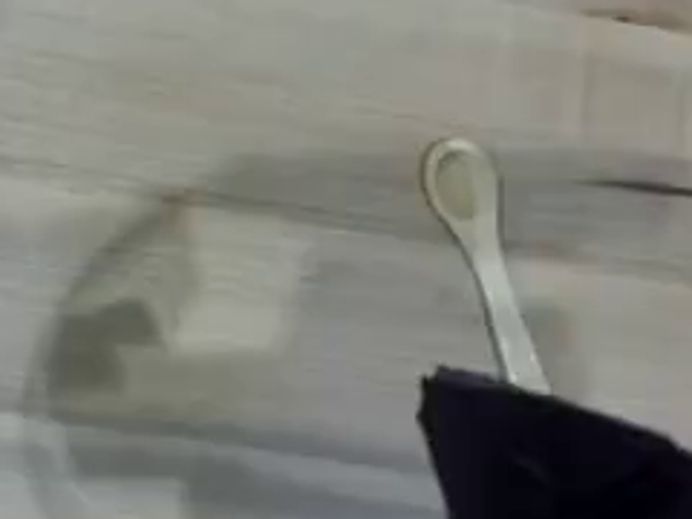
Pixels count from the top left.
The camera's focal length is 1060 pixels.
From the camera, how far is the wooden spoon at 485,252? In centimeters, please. Roughly 41.0 centimeters
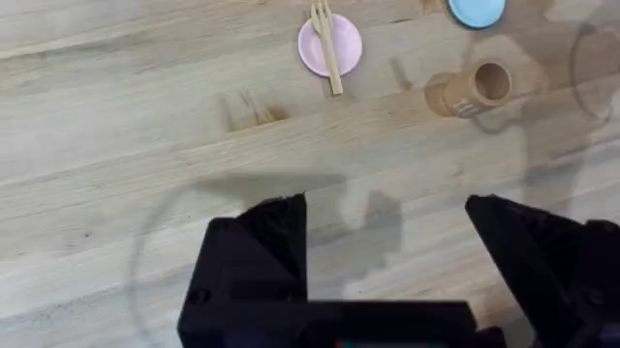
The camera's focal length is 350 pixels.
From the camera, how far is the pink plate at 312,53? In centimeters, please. Roughly 42.9 centimeters
